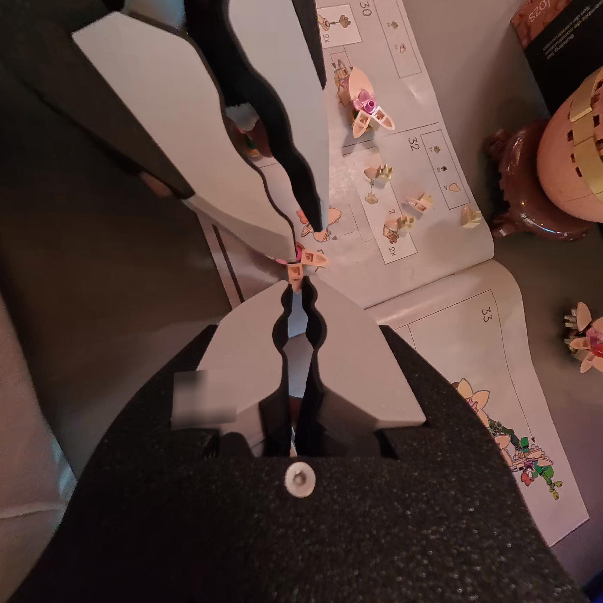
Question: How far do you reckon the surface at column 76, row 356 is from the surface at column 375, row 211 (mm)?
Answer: Approx. 186 mm.

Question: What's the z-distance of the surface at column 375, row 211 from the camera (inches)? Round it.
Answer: Approx. 6 in.

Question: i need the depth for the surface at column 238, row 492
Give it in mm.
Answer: Approx. 47 mm.

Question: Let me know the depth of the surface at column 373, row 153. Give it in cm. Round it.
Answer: Approx. 17 cm.

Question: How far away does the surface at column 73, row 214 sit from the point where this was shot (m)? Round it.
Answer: Approx. 0.13 m.

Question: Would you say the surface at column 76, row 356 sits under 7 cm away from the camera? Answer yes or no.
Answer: No.

